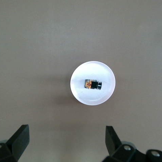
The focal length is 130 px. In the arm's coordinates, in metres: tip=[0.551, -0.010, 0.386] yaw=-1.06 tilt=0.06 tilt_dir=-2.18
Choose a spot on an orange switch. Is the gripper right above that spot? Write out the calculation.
Orange switch: pixel (93, 85)
Spot straight below the gripper: (71, 81)
Error right in the picture ≈ 0.086 m
Error up in the picture ≈ -0.016 m
Picture right, in the arm's axes = (cos(yaw), sin(yaw)) = (cos(-1.06), sin(-1.06)) = (0.489, -0.872)
Picture up, in the arm's axes = (-sin(yaw), cos(yaw)) = (0.872, 0.489)
Move = error right · picture right + error up · picture up = 0.086 · (0.489, -0.872) + (-0.016) · (0.872, 0.489) = (0.028, -0.083) m
New position = tip + move = (0.551, -0.010) + (0.028, -0.083) = (0.579, -0.093) m
Distance to move = √(0.028² + (-0.083)²) = 0.088 m
Lined up (within 0.02 m)? 0.088 ≥ 0.02, so no
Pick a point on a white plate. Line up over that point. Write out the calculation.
White plate: pixel (83, 96)
Spot straight below the gripper: (71, 81)
Error right in the picture ≈ 0.048 m
Error up in the picture ≈ -0.067 m
Picture right, in the arm's axes = (cos(yaw), sin(yaw)) = (cos(-1.06), sin(-1.06)) = (0.489, -0.872)
Picture up, in the arm's axes = (-sin(yaw), cos(yaw)) = (0.872, 0.489)
Move = error right · picture right + error up · picture up = 0.048 · (0.489, -0.872) + (-0.067) · (0.872, 0.489) = (-0.035, -0.075) m
New position = tip + move = (0.551, -0.010) + (-0.035, -0.075) = (0.516, -0.085) m
Distance to move = √((-0.035)² + (-0.075)²) = 0.083 m
Lined up already (within 0.02 m)? 0.083 ≥ 0.02, so no
